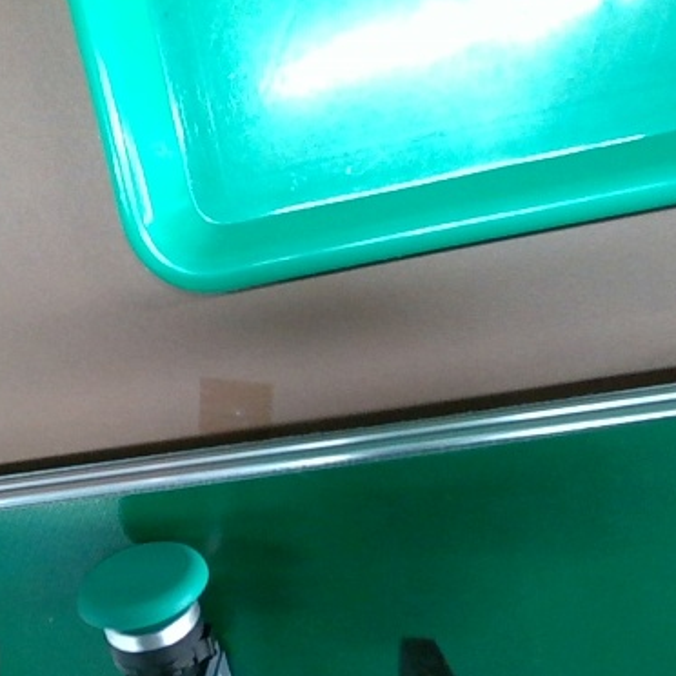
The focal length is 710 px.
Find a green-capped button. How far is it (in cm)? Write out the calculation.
Pixel: (142, 587)
Endpoints: (82, 618), (202, 557)
Apparent size = √((202 − 82)² + (618 − 557)²) = 135 px
Physical size ≈ 3.9 cm
Distance = focal length × physical size / apparent size = 710 × 3.9 / 135 = 20.5 cm
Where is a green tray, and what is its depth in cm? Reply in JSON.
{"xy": [308, 120], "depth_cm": 24.4}
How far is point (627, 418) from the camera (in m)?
0.189
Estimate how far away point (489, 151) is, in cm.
23.7
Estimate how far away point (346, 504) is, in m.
0.208
